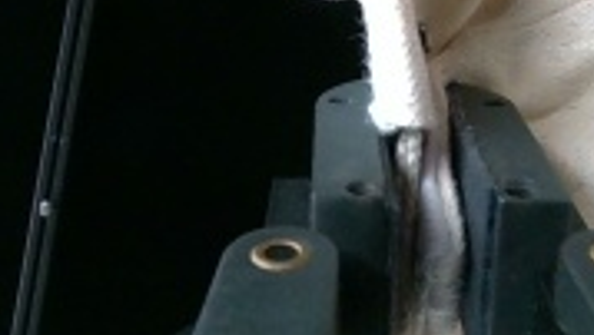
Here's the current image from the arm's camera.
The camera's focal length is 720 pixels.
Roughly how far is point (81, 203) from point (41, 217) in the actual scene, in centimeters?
6.5 centimeters
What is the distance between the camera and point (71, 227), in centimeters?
About 121.8 centimeters.
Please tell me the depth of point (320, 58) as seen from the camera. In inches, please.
I'd estimate 51.5 inches.
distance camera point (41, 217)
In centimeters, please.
That's 117.9 centimeters.
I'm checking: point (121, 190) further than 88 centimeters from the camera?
Yes
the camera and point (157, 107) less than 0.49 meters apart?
No
